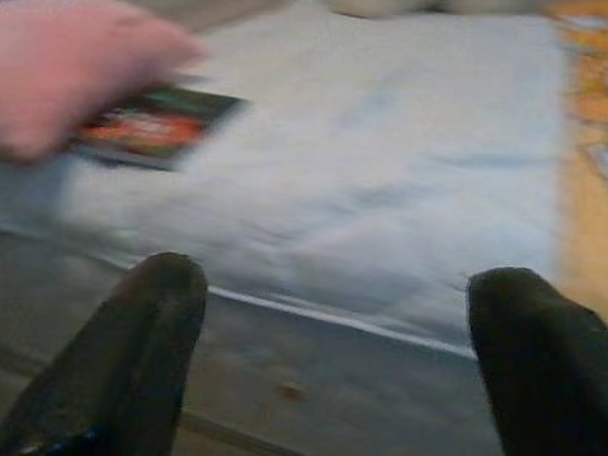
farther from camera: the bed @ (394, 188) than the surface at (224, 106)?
no

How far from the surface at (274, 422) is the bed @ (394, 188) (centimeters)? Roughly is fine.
30 centimeters

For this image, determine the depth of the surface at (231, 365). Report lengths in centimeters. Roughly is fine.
58 centimeters

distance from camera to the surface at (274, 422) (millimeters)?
598 millimeters

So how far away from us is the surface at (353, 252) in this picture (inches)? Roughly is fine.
19 inches

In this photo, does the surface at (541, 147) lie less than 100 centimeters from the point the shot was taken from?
yes

